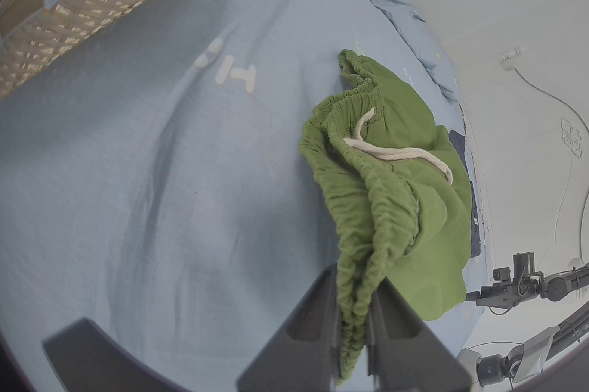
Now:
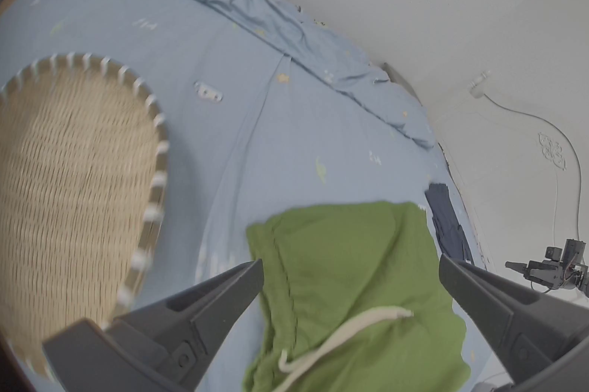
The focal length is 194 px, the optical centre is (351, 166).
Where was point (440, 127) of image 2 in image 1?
[463, 91]
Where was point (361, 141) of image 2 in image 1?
[396, 55]
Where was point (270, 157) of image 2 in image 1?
[311, 12]
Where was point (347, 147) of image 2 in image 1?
[384, 51]
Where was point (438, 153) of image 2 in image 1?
[459, 111]
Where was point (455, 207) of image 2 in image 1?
[468, 166]
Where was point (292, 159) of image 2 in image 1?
[333, 26]
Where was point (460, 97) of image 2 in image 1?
[489, 65]
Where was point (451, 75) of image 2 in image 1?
[483, 43]
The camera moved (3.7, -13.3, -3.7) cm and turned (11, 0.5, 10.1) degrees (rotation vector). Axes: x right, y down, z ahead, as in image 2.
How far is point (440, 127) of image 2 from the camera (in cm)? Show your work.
Match in image 1: (463, 91)
Lens distortion: too large to triangulate
Depth by eye ≈ 128.9 cm
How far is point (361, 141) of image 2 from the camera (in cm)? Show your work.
Match in image 1: (396, 55)
Lens distortion: too large to triangulate
Depth by eye ≈ 51.4 cm
